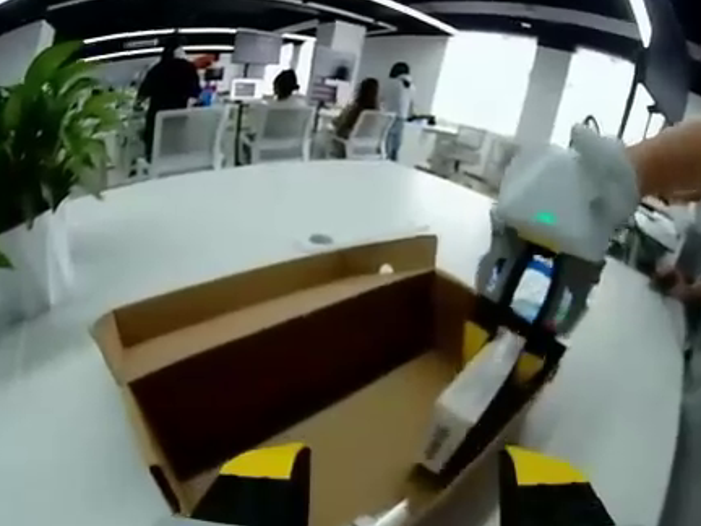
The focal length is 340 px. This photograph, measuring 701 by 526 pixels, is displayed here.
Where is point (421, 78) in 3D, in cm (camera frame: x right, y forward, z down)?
(115.9, 550.8, -338.8)

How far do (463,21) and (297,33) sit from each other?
10.785 ft

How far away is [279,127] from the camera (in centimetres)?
244.8

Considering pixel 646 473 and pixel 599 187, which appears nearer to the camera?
pixel 599 187

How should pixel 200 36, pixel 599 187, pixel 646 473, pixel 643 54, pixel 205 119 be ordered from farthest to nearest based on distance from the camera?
pixel 200 36, pixel 205 119, pixel 643 54, pixel 646 473, pixel 599 187

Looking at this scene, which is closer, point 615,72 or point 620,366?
point 620,366

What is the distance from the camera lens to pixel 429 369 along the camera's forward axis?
1.073 feet

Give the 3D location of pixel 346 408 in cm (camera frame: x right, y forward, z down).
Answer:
(-0.6, 27.7, 12.5)

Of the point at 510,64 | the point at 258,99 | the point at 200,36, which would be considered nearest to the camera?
the point at 258,99

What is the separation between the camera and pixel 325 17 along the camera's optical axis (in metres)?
5.09

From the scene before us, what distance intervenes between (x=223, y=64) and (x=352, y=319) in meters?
7.66

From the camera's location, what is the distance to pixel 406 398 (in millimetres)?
291

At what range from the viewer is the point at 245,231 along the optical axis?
0.59 meters

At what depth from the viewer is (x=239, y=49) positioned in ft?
8.41

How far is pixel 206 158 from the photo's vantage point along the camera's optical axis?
6.495ft

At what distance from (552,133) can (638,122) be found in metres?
1.40

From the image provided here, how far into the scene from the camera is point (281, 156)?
263.2 centimetres

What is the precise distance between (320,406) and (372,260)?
0.20 meters

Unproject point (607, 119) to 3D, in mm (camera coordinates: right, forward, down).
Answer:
(3524, 3525, -2163)

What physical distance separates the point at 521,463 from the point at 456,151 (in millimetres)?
5155

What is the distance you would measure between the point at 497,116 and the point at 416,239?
5.44 metres

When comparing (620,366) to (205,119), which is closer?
(620,366)

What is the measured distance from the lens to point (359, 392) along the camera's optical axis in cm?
29.5
